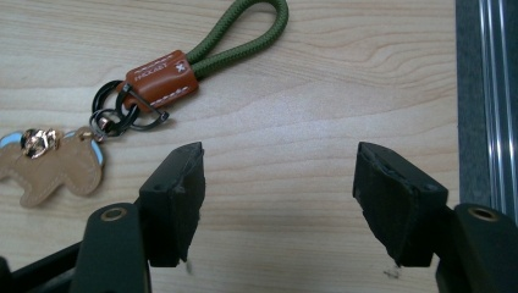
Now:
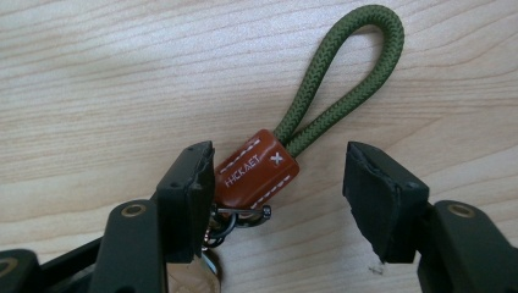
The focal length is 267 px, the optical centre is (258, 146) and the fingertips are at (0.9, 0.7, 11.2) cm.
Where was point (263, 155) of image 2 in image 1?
[170, 63]
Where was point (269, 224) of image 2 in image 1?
[166, 133]
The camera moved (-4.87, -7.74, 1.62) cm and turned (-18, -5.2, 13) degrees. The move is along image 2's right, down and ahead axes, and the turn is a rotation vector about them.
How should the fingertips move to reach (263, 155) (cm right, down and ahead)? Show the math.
In image 1: (170, 63)
Lens distortion: small
With the camera's turn undone = (170, 63) rotated by (18, 5.2, -13) degrees = (157, -14)
Disparity in y = -14 - 155 = -169 px
Pixels from centre = -14 - 146 = -160 px
Depth = (focal length * move down - pixels from centre * move ahead) / disparity = (267 * (-7.74) - (-160) * 1.62) / (-169) = (-2066.58 - (-259.2)) / (-169) = -1807.38 / (-169) = 10.7 cm
Right of the camera = (x - centre x) * depth / focal length = (263 - 258) * 10.7 / 267 = 0.2 cm
Down from the camera = (y - centre y) * depth / focal length = (155 - 146) * 10.7 / 267 = 0.4 cm
Offset = (right, down, depth) - fingertips = (0.2, 0.4, 10.7) - (0.9, 0.7, 11.2) = (-0.7, -0.3, -0.5) cm
Would closing now pinch that exact spot? yes
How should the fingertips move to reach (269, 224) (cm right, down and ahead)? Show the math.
In image 1: (166, 133)
Lens distortion: small
With the camera's turn undone = (166, 133) rotated by (18, 5.2, -13) degrees = (178, 67)
Disparity in y = 67 - 224 = -157 px
Pixels from centre = 67 - 146 = -79 px
Depth = (focal length * move down - pixels from centre * move ahead) / disparity = (267 * (-7.74) - (-79) * 1.62) / (-157) = (-2066.58 - (-127.98)) / (-157) = -1938.6 / (-157) = 12.3 cm
Right of the camera = (x - centre x) * depth / focal length = (269 - 258) * 12.3 / 267 = 0.5 cm
Down from the camera = (y - centre y) * depth / focal length = (224 - 146) * 12.3 / 267 = 3.6 cm
Offset = (right, down, depth) - fingertips = (0.5, 3.6, 12.3) - (0.9, 0.7, 11.2) = (-0.4, 2.9, 1.1) cm
Would closing now pinch that exact spot? no
